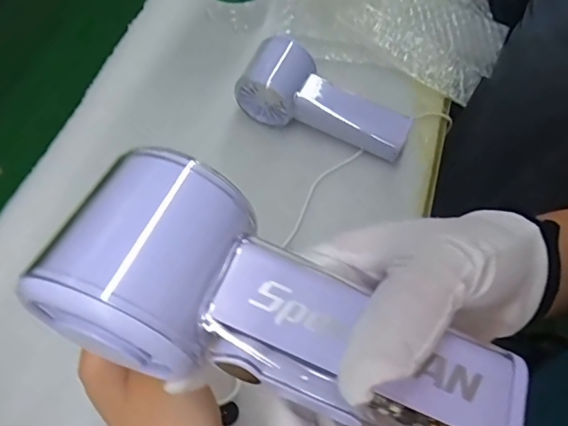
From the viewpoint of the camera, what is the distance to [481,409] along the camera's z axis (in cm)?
13.6

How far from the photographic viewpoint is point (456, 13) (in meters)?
0.466

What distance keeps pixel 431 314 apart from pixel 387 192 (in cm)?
28.2

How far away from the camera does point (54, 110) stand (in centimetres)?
47.3

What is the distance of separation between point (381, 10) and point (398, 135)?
142 millimetres

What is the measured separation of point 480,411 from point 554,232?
12.8cm

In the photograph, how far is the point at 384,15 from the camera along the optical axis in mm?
446

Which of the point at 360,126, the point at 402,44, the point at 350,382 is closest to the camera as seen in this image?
the point at 350,382

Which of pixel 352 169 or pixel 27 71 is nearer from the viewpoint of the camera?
pixel 352 169

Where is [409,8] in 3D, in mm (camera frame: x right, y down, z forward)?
(123, -201, 451)

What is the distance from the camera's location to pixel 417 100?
440mm

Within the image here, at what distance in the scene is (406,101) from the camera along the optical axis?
44.2 centimetres

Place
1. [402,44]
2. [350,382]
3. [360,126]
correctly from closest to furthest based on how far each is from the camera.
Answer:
[350,382], [360,126], [402,44]

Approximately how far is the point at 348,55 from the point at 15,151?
1.156 ft

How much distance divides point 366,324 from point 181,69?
383 mm

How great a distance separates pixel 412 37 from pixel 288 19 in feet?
0.417

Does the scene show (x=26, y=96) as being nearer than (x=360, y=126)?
No

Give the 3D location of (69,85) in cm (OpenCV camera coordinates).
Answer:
(-21.7, -12.8, 46.9)

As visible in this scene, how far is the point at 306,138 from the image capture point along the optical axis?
41.8cm

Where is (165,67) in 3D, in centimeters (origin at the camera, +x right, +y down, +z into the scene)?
(-11.6, -14.2, 45.5)

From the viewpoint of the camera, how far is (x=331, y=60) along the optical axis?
46.1 cm

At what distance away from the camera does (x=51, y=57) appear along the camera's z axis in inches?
18.02

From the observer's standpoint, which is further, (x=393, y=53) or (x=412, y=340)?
(x=393, y=53)
